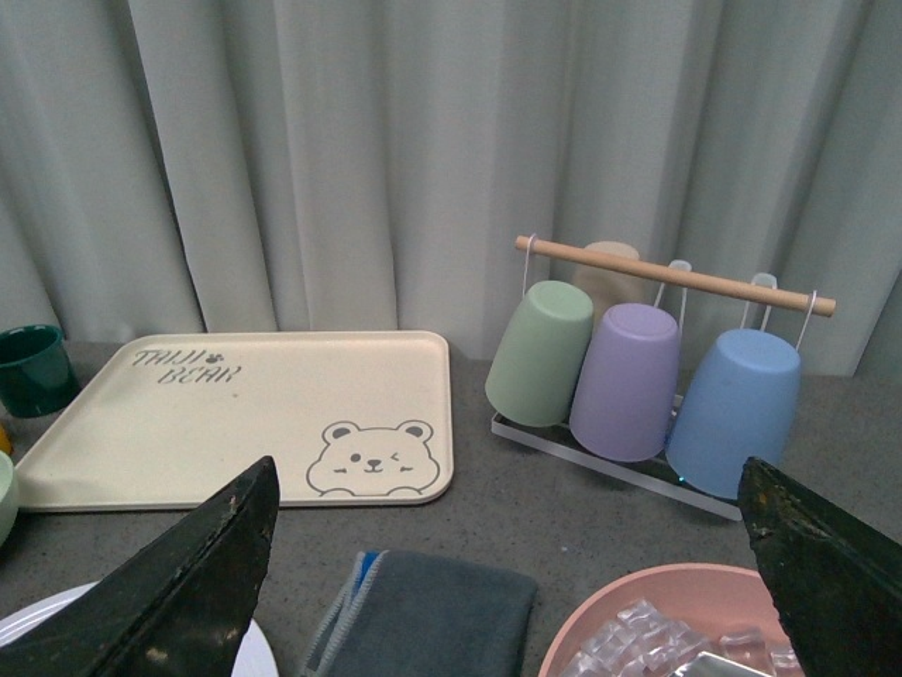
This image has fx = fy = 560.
Which direction and how far sideways to align the fingertips with the cup rack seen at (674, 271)? [inches] Just the number. Count right as positive.
+7.2
Approach-axis distance from fingertips to the grey cloth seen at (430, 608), please. [inches] Just the number.
6.0
fingertips to the cup rack, forward component along the gripper's pointing direction only? [inches] Just the number.
14.9
Can you confirm the grey cloth lies to the right of the end effector? True or false?
false
